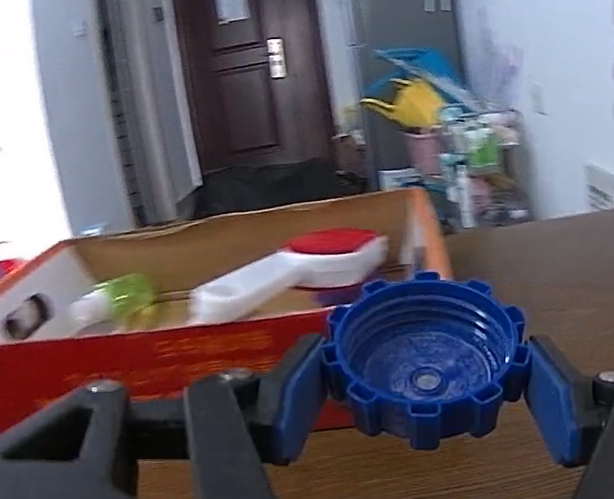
**Question:** I'm trying to figure out if the spot at pixel (45, 196) or the spot at pixel (142, 153) is closer to the camera. Which?
**Answer:** the spot at pixel (45, 196)

**Question:** Say the depth of the spot at pixel (161, 6).
**Answer:** 4.34 m

**Question:** Which is at a greater distance from the camera, the spot at pixel (574, 291) or the spot at pixel (149, 380)?
**Answer:** the spot at pixel (574, 291)

**Question:** Say whether the spot at pixel (417, 33) sits closer to the lens than the spot at pixel (177, 302) does.
**Answer:** no

**Question:** How far does the spot at pixel (161, 6) sit from the spot at pixel (142, 153)?
**Answer:** 1.26 m

**Question:** how far away is the spot at pixel (45, 196) from the spot at pixel (417, 33)
**Answer:** 1.96 m

